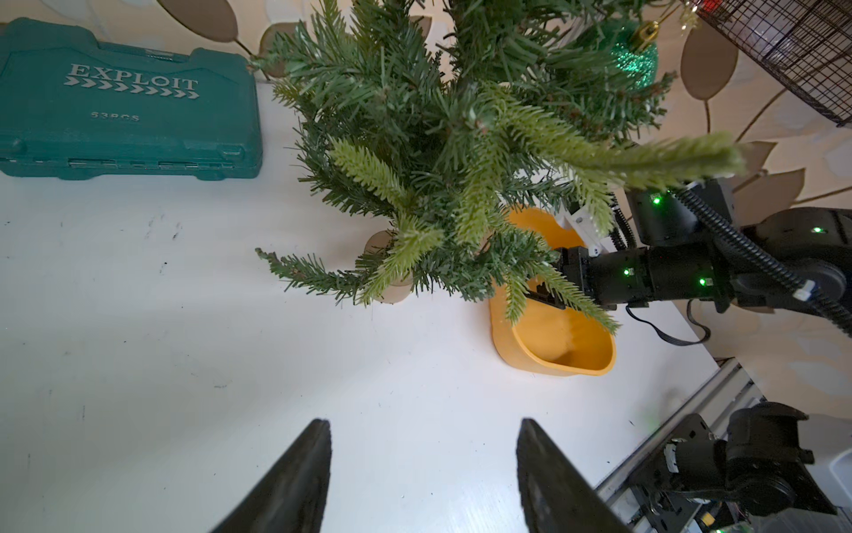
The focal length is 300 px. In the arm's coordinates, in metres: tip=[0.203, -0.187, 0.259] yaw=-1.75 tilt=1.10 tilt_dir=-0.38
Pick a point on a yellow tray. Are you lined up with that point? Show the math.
Yellow tray: at (557, 343)
Spot straight below the gripper: (332, 466)
Offset right in the picture ~ 0.303 m
Offset up in the picture ~ 0.149 m
Picture right, in the arm's axes = (cos(yaw), sin(yaw)) = (cos(-1.75), sin(-1.75)) = (-0.178, -0.984)
Picture up, in the arm's axes = (-sin(yaw), cos(yaw)) = (0.984, -0.178)
Move = offset right * picture right + offset up * picture up = 0.303 * (-0.178, -0.984) + 0.149 * (0.984, -0.178) = (0.093, -0.325) m
Target = tip + move = (0.203, -0.187) + (0.093, -0.325) = (0.296, -0.512) m
Length of the move = sqrt(0.093**2 + (-0.325)**2) = 0.338 m
Lined up (within 0.02 m)? 0.338 >= 0.02, so no
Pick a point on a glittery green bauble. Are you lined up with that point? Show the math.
Glittery green bauble: at (617, 32)
Spot straight below the gripper: (332, 466)
Offset right in the picture ~ 0.079 m
Offset up in the picture ~ 0.170 m
Picture right, in the arm's axes = (cos(yaw), sin(yaw)) = (cos(-1.75), sin(-1.75)) = (-0.178, -0.984)
Picture up, in the arm's axes = (-sin(yaw), cos(yaw)) = (0.984, -0.178)
Move = offset right * picture right + offset up * picture up = 0.079 * (-0.178, -0.984) + 0.170 * (0.984, -0.178) = (0.153, -0.108) m
Target = tip + move = (0.203, -0.187) + (0.153, -0.108) = (0.356, -0.295) m
Length of the move = sqrt(0.153**2 + (-0.108)**2) = 0.187 m
Lined up (within 0.02 m)? 0.187 >= 0.02, so no
